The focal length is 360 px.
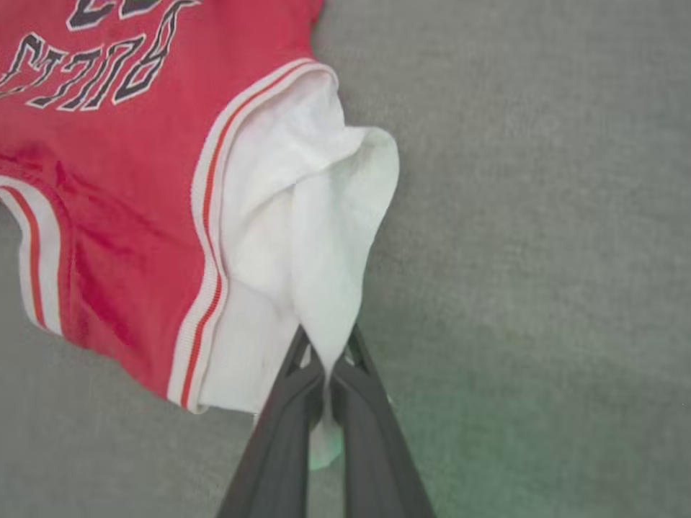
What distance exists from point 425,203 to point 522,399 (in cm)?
8.8

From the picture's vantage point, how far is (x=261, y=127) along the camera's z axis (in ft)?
0.513

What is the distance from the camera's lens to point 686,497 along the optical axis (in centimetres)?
12.3

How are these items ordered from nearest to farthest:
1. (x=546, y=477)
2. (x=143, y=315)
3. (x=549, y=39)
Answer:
1. (x=546, y=477)
2. (x=143, y=315)
3. (x=549, y=39)

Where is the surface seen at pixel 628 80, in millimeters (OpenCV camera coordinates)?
(142, -90, 185)

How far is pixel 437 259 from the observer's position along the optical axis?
0.517 ft

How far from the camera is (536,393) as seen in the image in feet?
0.451

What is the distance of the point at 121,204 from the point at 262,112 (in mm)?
85

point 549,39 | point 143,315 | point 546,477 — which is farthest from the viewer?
point 549,39

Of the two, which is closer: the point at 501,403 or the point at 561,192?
the point at 501,403

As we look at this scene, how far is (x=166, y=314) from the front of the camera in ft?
0.489

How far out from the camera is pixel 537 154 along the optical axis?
0.563ft

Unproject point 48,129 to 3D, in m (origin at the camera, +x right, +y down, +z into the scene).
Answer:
(-0.165, -0.072, 0.184)

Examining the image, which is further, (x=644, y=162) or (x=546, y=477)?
(x=644, y=162)

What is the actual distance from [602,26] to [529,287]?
166mm

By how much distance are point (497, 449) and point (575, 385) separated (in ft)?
0.122

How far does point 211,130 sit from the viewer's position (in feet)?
0.540

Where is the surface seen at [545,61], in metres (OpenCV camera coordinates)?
(0.105, -0.104, 0.194)

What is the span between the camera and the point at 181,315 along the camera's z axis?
0.480 feet

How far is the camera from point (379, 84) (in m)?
0.197

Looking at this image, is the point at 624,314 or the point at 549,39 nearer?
the point at 624,314

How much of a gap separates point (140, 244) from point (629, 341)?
0.209 m

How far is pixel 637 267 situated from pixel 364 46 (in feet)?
0.581
